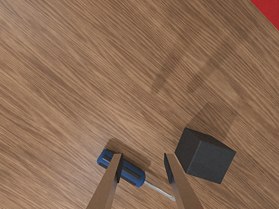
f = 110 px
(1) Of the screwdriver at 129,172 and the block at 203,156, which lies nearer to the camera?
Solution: the block
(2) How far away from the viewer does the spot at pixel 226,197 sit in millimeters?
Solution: 183 millimeters
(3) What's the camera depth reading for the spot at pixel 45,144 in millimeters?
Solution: 170 millimeters
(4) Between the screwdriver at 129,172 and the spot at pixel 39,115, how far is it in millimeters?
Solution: 161 millimeters
